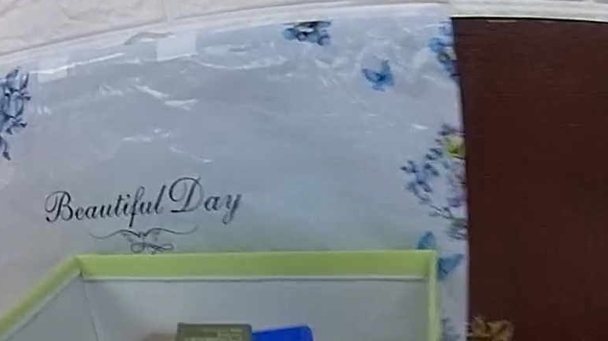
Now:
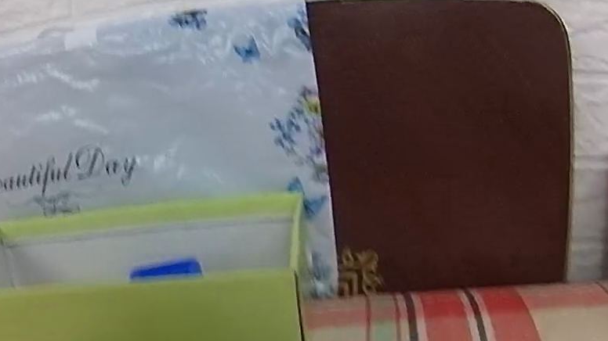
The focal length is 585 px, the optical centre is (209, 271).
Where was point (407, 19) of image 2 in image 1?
[568, 49]
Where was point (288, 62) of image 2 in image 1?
[428, 92]
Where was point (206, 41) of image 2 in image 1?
[329, 59]
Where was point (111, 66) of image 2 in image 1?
[213, 83]
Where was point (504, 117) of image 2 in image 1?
out of view
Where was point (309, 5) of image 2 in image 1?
[453, 22]
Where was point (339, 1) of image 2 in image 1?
[488, 19]
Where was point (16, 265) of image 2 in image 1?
[97, 304]
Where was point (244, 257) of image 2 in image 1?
[361, 319]
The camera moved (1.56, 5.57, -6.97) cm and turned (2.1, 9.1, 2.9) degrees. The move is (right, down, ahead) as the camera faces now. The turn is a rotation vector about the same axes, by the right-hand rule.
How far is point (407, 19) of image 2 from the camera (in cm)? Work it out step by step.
In image 1: (568, 49)
Lens distortion: too large to triangulate
Estimated depth ≈ 40.0 cm
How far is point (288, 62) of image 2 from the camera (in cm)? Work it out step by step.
In image 1: (428, 92)
Lens distortion: too large to triangulate
Estimated depth ≈ 42.9 cm
